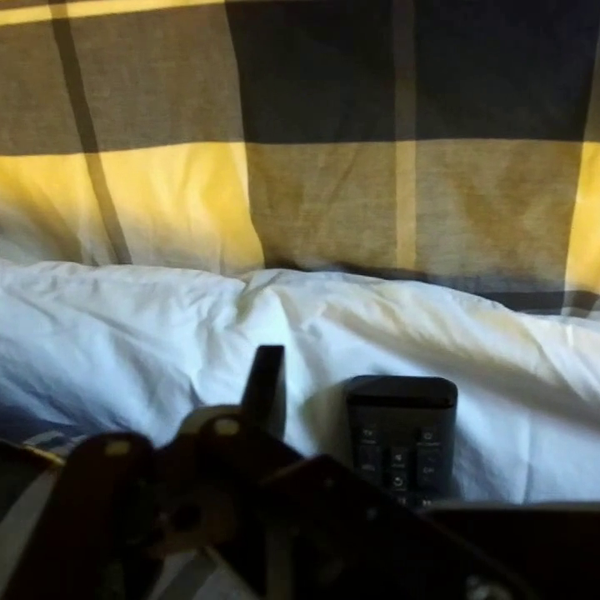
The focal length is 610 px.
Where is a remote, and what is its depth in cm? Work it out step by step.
Location: (404, 429)
Opposite edges: (349, 439), (453, 443)
Size in the image = √((453 − 349)² + (443 − 439)²) = 104 px
Physical size ≈ 4.6 cm
Depth = focal length × physical size / size in the image = 610 × 4.6 / 104 = 27.0 cm
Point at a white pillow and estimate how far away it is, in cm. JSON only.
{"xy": [68, 325], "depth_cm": 28.7}
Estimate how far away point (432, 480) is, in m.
0.273
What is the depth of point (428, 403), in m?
0.268
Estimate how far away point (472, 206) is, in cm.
28.7
